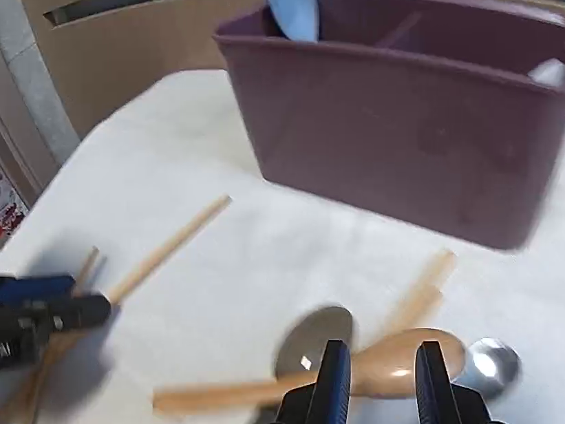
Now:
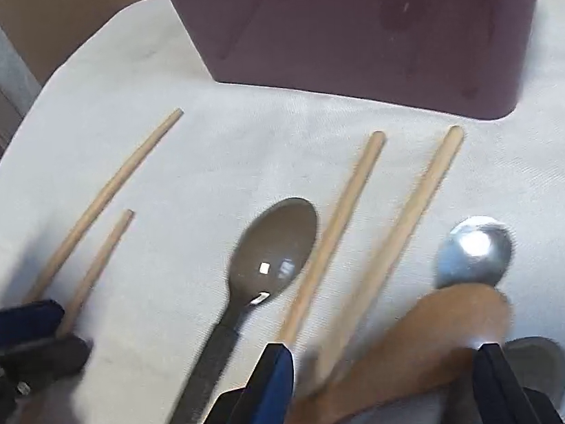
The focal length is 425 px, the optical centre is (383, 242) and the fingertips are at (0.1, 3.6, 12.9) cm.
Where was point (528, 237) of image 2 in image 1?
[532, 359]
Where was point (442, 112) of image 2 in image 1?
[469, 242]
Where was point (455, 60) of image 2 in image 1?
[484, 201]
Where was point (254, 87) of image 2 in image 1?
[301, 192]
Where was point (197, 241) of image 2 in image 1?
[242, 330]
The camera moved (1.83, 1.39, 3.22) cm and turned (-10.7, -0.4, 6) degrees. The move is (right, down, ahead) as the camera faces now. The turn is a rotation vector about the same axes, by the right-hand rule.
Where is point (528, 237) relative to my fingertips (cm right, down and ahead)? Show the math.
In image 1: (532, 359)
Lens distortion: too large to triangulate
Depth by eye ≈ 16.5 cm
Right of the camera ≈ 5.9 cm
Down from the camera ≈ -0.2 cm
Offset = (right, down, depth) − fingertips = (5.9, -0.2, 16.5) − (0.1, 3.6, 12.9) = (5.8, -3.8, 3.6) cm
If I closed now, would that point be between the fingertips? no
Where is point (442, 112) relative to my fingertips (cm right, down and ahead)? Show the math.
In image 1: (469, 242)
Lens distortion: too large to triangulate
Depth by eye ≈ 19.7 cm
Right of the camera ≈ 2.8 cm
Down from the camera ≈ -6.2 cm
Offset = (right, down, depth) − fingertips = (2.8, -6.2, 19.7) − (0.1, 3.6, 12.9) = (2.7, -9.8, 6.8) cm
If I closed now, would that point be between the fingertips? no
